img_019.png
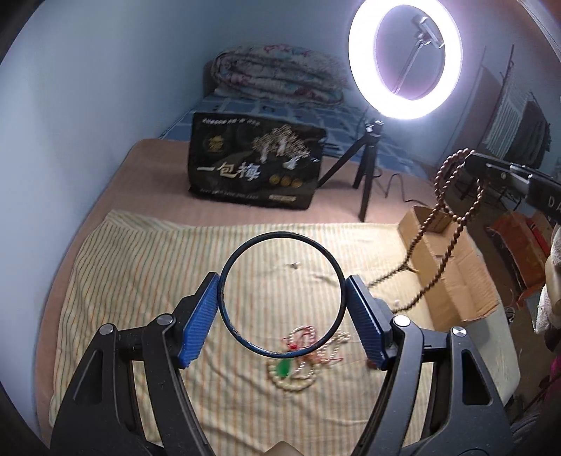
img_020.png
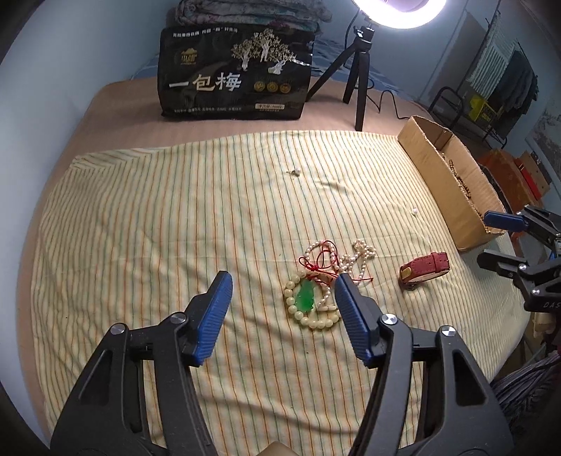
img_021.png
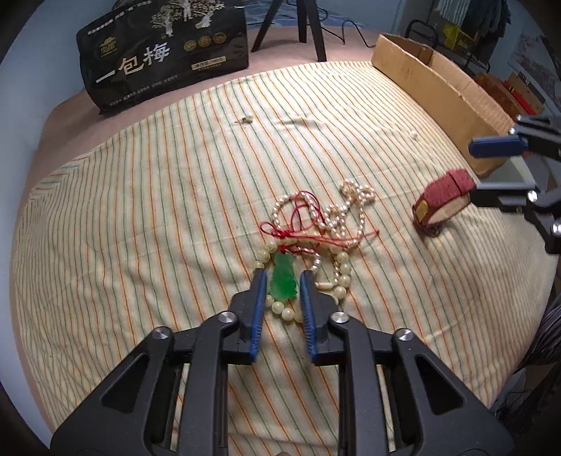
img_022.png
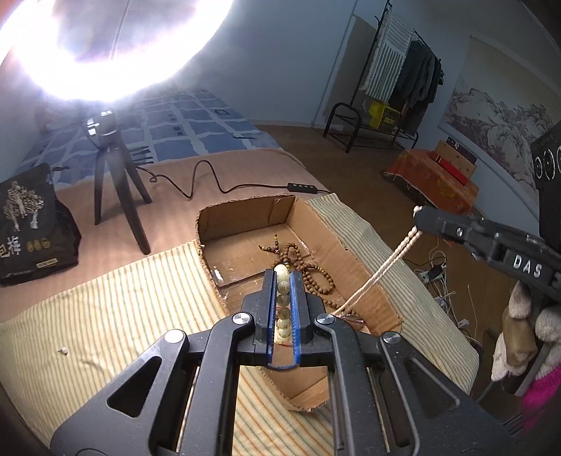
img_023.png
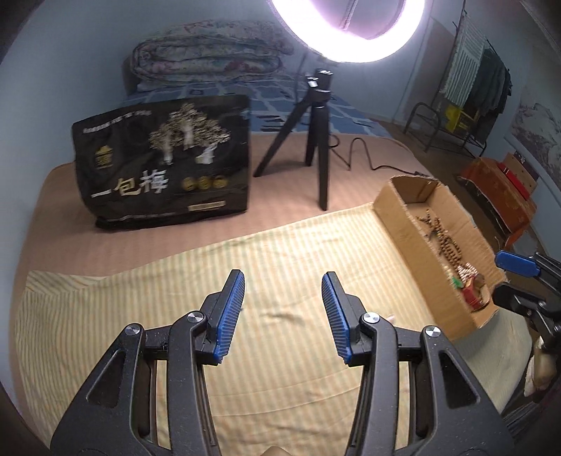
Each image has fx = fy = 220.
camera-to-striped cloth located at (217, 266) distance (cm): 23.3
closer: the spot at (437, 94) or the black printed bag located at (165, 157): black printed bag located at (165, 157)
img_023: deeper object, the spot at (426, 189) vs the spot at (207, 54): spot at (207, 54)
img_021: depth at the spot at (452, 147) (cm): 19.1
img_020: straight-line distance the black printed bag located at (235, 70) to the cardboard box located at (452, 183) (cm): 36.7
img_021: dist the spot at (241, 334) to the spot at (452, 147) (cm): 28.6
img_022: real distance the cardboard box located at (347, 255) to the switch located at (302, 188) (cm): 23.2
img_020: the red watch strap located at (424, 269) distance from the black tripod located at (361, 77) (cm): 32.6
